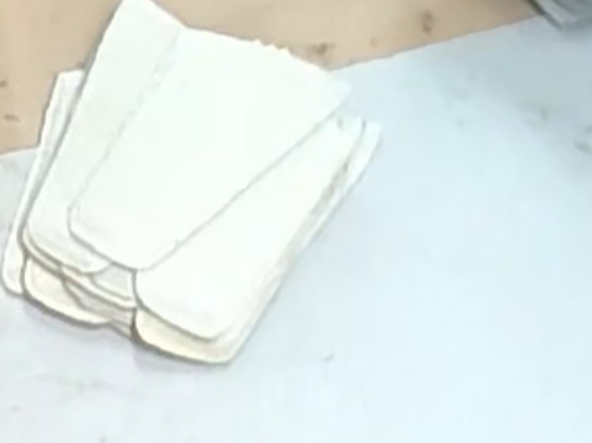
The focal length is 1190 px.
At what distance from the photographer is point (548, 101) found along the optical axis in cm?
38.9

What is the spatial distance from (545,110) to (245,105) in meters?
0.100

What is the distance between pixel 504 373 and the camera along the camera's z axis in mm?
348

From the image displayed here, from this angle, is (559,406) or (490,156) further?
(490,156)

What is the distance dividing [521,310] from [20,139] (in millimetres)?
168

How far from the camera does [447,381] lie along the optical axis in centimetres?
34.7

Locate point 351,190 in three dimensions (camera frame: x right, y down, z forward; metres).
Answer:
(0.017, -0.010, 0.371)

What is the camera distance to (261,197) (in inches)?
14.06

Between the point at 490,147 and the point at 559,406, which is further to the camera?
the point at 490,147

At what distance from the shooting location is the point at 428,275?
1.186ft

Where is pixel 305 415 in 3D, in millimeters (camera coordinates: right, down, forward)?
(3, 55, 343)

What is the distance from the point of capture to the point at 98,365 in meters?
0.350

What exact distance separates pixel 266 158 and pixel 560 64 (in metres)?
0.109

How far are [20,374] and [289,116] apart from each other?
0.111 meters

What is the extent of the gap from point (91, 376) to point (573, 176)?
16.2 centimetres

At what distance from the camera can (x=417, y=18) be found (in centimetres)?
40.2

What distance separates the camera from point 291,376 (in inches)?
13.70

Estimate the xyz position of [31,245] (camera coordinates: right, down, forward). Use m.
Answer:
(-0.080, 0.007, 0.359)

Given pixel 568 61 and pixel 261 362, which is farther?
pixel 568 61

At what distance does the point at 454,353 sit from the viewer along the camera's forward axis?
0.351m

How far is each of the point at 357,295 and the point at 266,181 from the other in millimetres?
44
